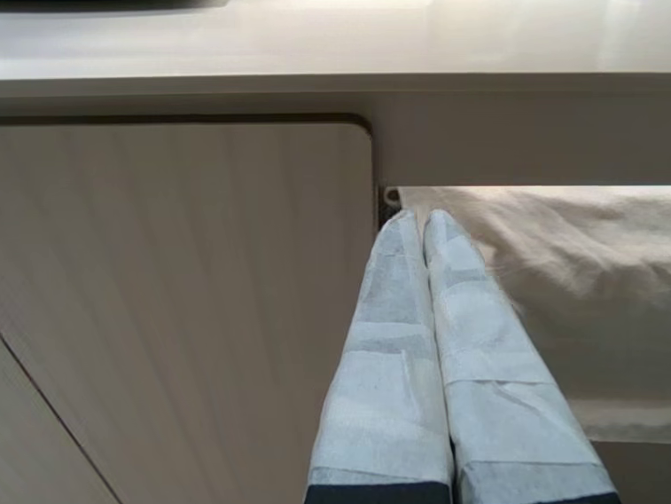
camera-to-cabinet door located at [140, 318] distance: 61 cm
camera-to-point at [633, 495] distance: 87 cm
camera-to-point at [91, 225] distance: 53 cm
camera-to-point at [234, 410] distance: 73 cm
